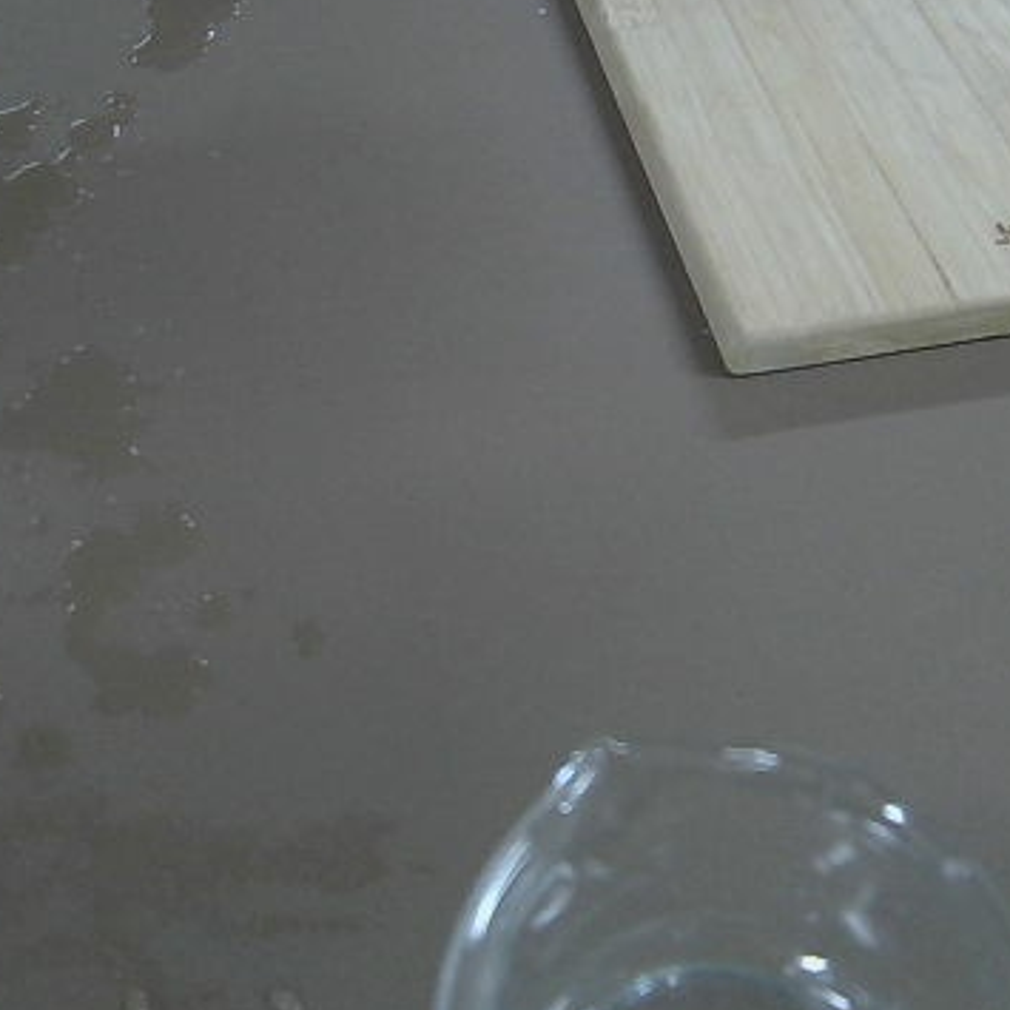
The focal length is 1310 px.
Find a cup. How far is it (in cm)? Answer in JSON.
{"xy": [738, 906], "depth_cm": 26.0}
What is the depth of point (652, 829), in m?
0.27
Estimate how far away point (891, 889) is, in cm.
26.7
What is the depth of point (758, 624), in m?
0.31
